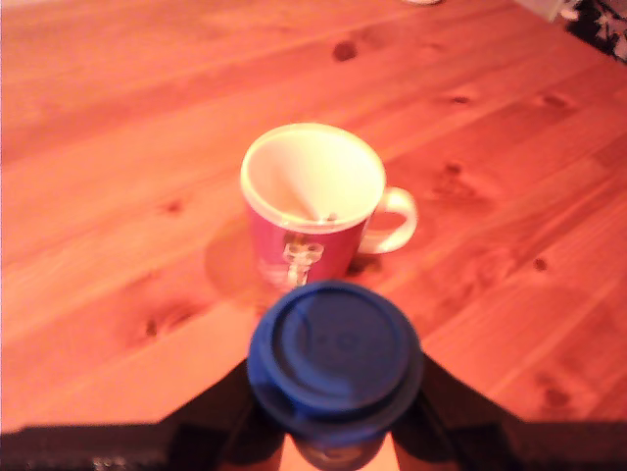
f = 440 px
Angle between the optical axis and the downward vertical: 38°
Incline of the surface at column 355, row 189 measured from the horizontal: 66°
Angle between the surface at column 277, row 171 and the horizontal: 73°
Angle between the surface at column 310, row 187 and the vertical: 15°
